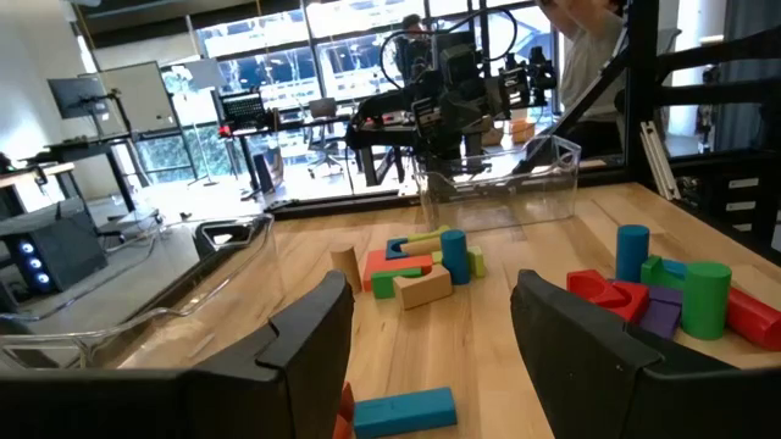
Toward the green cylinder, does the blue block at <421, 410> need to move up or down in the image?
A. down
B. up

B.

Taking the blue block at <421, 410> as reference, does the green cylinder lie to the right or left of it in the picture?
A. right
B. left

A.

